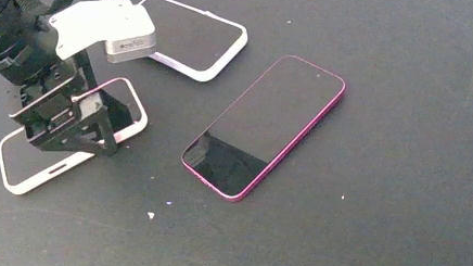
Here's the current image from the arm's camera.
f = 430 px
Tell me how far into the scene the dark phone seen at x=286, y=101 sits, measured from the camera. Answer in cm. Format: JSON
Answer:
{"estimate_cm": 37.3}
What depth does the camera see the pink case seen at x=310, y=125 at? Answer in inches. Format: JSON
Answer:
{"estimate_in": 13.9}
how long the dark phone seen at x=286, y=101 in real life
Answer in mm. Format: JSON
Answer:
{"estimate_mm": 148}
